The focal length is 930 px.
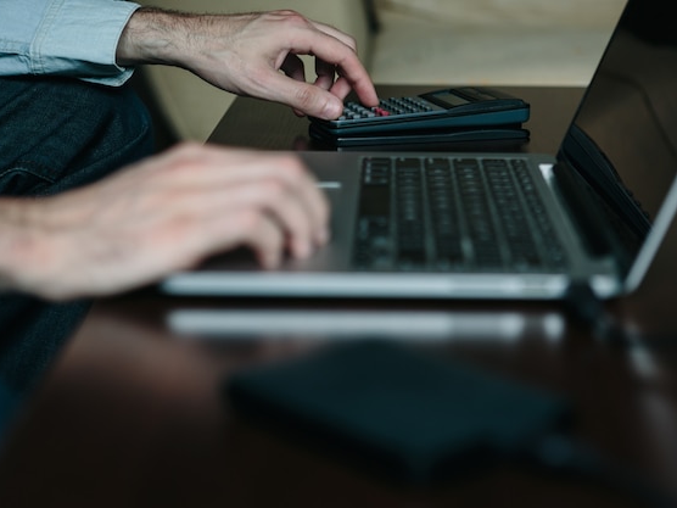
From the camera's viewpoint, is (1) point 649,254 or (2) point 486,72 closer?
(1) point 649,254

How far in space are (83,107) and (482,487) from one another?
0.98 m

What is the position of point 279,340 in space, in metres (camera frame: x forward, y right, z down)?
(0.55, -0.03, 0.05)

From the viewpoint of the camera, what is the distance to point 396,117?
1.05m

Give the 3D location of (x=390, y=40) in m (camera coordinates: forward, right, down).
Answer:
(2.24, 0.12, -0.51)

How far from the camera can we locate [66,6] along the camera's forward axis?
4.02ft

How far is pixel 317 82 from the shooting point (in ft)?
3.92

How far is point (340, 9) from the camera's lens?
2227 mm

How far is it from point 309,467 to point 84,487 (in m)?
0.10

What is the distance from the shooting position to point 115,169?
1.30 m

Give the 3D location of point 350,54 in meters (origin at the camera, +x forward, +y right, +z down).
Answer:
(1.11, 0.01, -0.24)

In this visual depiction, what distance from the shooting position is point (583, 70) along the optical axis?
1.94 m

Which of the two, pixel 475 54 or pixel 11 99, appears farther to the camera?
pixel 475 54

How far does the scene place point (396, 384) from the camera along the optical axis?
17.4 inches

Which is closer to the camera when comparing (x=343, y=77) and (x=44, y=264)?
(x=44, y=264)

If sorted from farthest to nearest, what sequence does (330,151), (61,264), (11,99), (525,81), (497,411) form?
(525,81) → (11,99) → (330,151) → (61,264) → (497,411)

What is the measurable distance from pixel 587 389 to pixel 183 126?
75.9 inches

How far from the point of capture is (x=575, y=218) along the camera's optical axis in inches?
27.6

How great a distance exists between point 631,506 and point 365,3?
7.11 feet

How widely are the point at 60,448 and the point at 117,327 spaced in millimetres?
141

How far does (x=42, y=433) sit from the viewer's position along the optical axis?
45 cm

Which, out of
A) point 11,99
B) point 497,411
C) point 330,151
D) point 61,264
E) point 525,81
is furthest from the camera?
point 525,81

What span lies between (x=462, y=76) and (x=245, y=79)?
96 centimetres
